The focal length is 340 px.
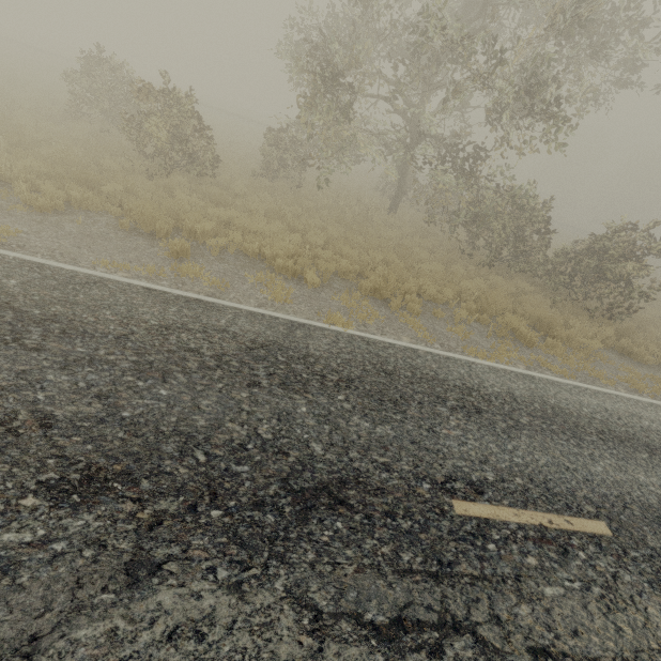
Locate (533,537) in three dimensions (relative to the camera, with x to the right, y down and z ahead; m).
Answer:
(2.36, 2.41, 3.97)

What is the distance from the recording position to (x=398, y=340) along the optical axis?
23.9ft

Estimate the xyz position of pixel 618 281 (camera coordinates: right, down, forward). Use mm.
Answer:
(10053, -1690, 12069)

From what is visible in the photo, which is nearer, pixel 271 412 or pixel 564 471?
pixel 271 412

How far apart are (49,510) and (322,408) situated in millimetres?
2984

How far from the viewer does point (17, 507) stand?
2.77 meters

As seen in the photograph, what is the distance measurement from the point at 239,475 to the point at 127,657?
1514 millimetres

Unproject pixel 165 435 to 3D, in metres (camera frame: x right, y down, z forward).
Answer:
(-1.80, 1.15, 3.69)

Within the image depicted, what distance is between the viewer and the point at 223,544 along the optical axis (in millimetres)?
2982

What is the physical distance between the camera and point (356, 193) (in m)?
18.8

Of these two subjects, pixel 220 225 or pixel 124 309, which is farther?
pixel 220 225

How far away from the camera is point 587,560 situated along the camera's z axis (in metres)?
3.93

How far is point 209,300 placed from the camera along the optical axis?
641 cm

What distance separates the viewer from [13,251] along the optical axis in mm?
5936

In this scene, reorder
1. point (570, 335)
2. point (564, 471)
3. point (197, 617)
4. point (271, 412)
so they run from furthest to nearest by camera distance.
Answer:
point (570, 335) → point (564, 471) → point (271, 412) → point (197, 617)

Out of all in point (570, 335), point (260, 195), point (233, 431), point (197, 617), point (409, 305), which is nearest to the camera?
point (197, 617)

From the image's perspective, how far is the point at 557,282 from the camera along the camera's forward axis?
1411 centimetres

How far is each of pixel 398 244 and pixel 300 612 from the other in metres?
12.3

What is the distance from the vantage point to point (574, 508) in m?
4.54

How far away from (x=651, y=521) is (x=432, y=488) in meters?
3.36

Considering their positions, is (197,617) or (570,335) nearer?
(197,617)

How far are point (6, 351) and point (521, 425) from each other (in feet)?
24.3

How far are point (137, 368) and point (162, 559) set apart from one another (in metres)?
2.40
